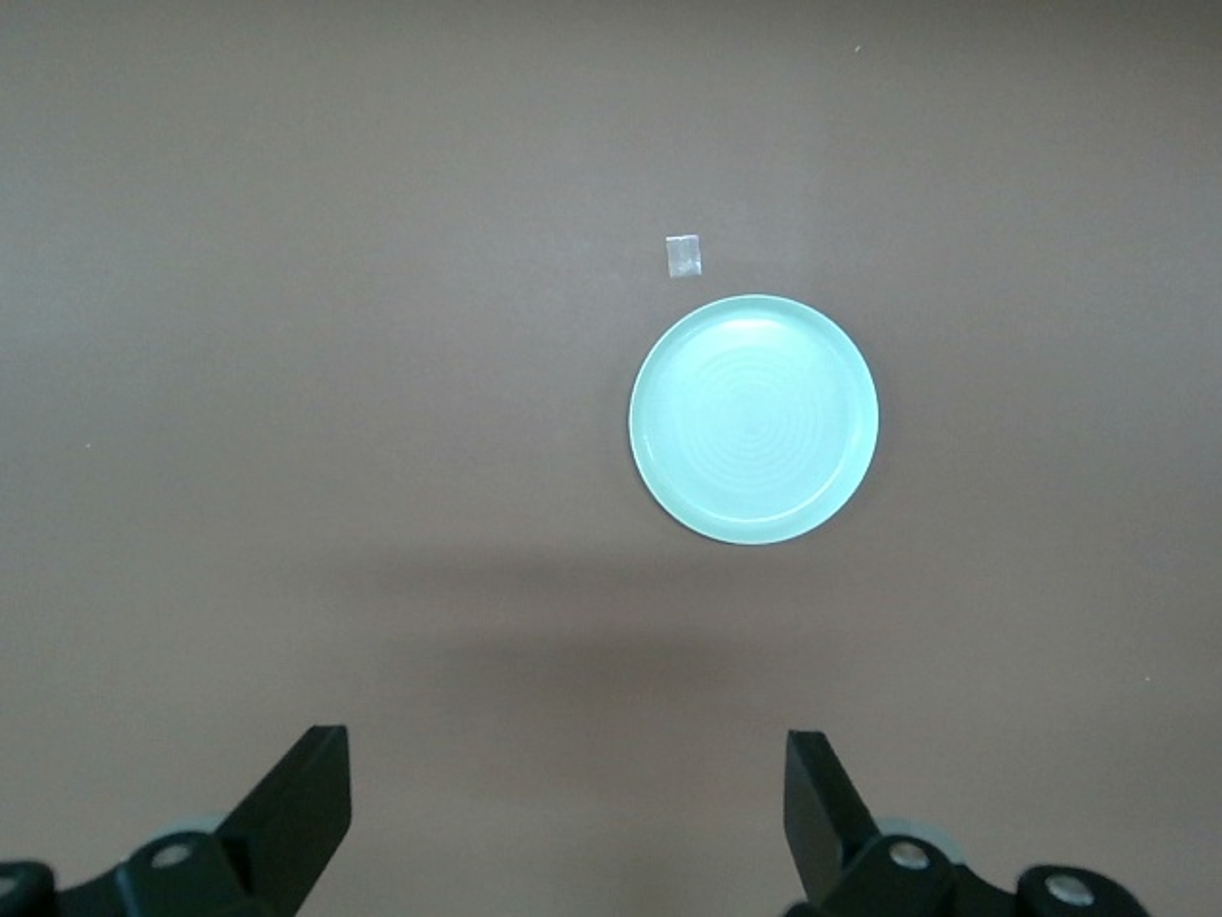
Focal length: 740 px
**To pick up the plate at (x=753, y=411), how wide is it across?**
185 mm.

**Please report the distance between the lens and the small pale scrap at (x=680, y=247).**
547 mm.

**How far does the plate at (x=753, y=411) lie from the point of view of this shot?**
558 mm.

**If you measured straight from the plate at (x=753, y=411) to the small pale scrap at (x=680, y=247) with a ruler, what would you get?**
133 mm.

